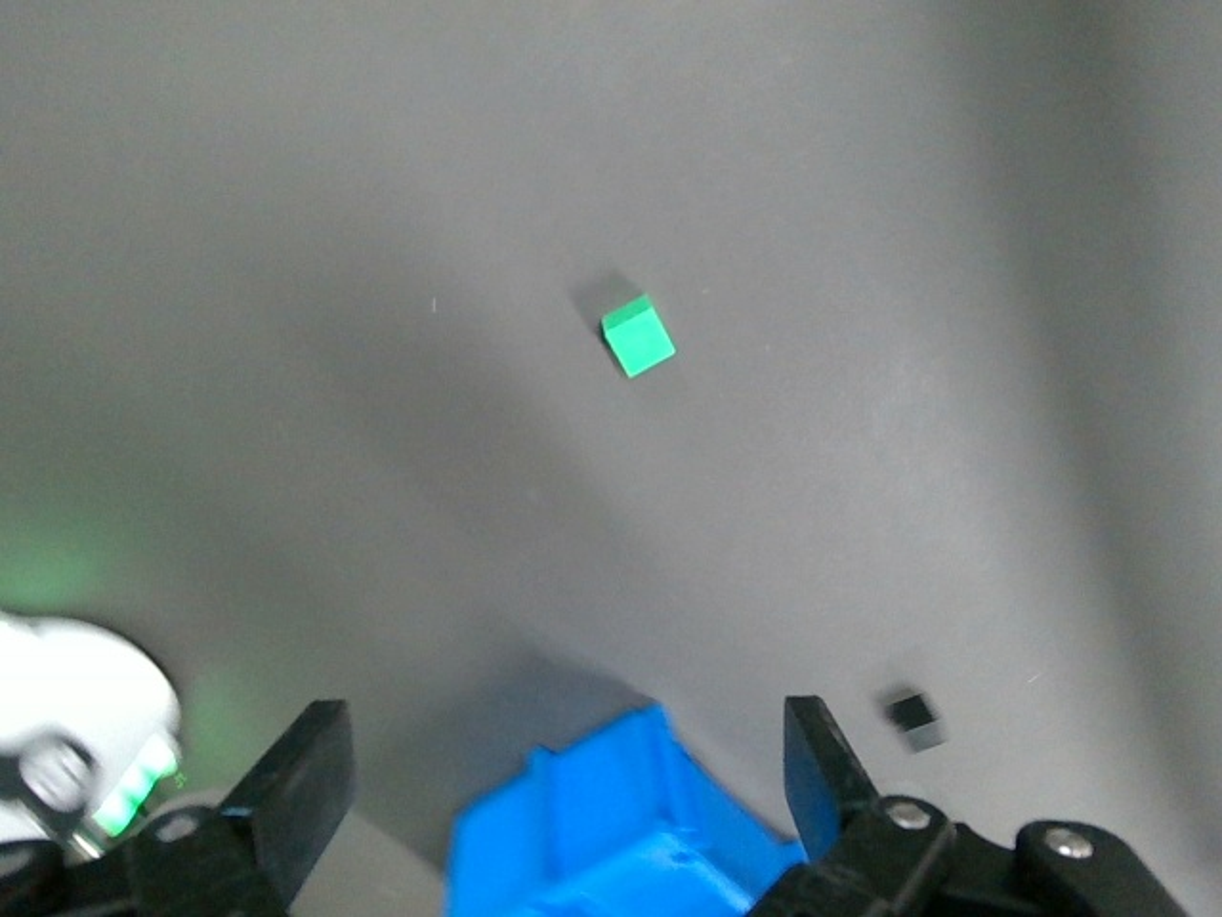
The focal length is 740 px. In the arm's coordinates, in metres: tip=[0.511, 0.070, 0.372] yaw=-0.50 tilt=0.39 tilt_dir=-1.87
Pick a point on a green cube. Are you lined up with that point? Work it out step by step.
Green cube: pixel (634, 333)
Where the gripper would land: (551, 306)
Gap right in the picture ≈ 0.054 m
Gap up in the picture ≈ -0.013 m
Picture right, in the arm's axes = (cos(yaw), sin(yaw)) = (cos(-0.50), sin(-0.50)) = (0.878, -0.479)
Picture up, in the arm's axes = (-sin(yaw), cos(yaw)) = (0.479, 0.878)
Move = gap right · picture right + gap up · picture up = 0.054 · (0.878, -0.479) + (-0.013) · (0.479, 0.878) = (0.041, -0.037) m
Target = tip + move = (0.511, 0.070) + (0.041, -0.037) = (0.552, 0.033) m
Distance to move = √(0.041² + (-0.037)²) = 0.055 m
Lined up (within 0.02 m)? 0.055 ≥ 0.02, so no
